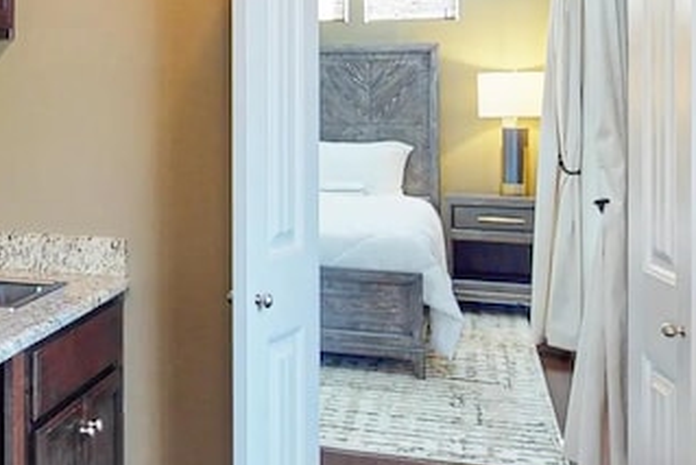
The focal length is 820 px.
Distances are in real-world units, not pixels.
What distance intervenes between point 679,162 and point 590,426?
1.41 meters

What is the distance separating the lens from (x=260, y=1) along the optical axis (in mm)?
1874

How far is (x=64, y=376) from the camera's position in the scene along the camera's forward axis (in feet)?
6.59

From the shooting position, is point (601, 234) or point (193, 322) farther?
point (601, 234)

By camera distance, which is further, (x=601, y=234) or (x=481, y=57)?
(x=481, y=57)

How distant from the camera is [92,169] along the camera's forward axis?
2321 mm

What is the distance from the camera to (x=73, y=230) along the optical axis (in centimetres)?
236

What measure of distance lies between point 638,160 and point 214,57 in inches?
45.3

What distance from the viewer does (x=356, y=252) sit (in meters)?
4.15

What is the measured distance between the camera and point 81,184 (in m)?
2.34

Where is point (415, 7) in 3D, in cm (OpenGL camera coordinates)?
(50, 165, -591)

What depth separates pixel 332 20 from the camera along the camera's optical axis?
6033 mm

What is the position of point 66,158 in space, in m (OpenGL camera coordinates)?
(-0.82, 0.22, -2.33)

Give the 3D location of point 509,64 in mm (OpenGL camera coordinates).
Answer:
(1146, 1201, -5797)

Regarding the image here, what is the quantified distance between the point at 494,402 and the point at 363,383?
25.2 inches

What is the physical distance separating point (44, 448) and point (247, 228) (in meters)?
0.69

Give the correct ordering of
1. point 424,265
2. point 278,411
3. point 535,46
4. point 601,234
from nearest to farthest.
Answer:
point 278,411
point 601,234
point 424,265
point 535,46

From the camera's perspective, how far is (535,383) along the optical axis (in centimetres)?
426

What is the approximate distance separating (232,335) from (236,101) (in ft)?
2.12

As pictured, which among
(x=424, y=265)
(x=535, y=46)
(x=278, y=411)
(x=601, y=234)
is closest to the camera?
(x=278, y=411)

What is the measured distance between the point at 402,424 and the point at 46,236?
1.90 meters

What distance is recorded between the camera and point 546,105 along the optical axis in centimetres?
420

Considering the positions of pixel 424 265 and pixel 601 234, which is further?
pixel 424 265
